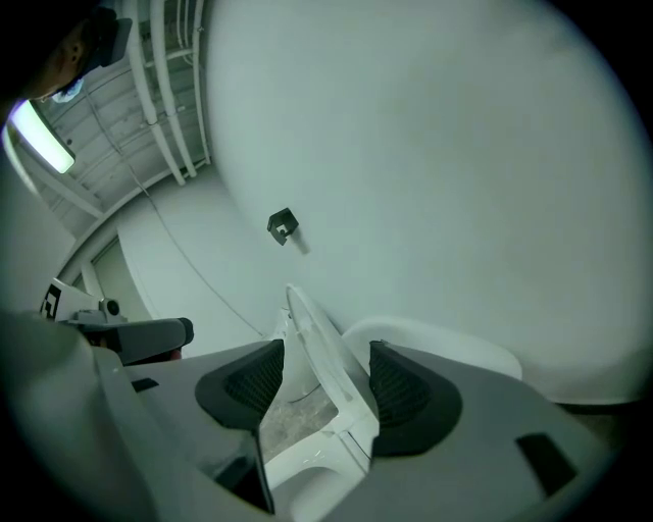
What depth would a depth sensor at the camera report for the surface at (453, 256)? Close to 0.28 m.
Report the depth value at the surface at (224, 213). I'd estimate 1.68 m.
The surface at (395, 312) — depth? Estimated at 0.54 m.
